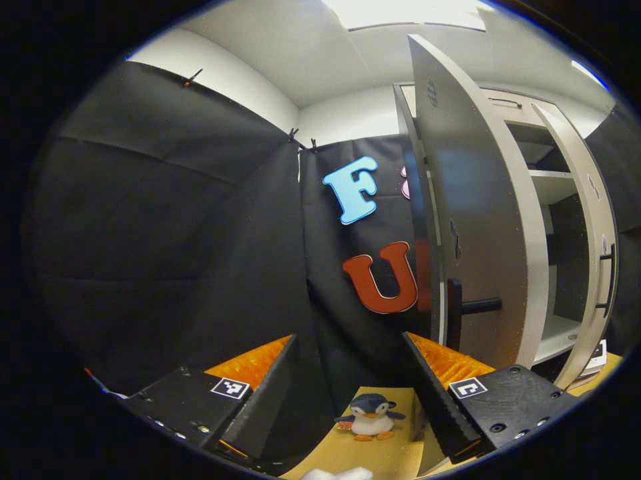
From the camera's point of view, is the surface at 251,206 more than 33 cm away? Yes
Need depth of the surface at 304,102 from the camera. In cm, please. Approximately 135.1 cm
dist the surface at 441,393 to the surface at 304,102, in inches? Approximately 72.2 in
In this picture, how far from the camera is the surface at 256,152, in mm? Approximately 697 mm
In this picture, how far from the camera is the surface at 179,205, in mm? Approximately 466 mm
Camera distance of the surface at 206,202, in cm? Approximately 54.2 cm
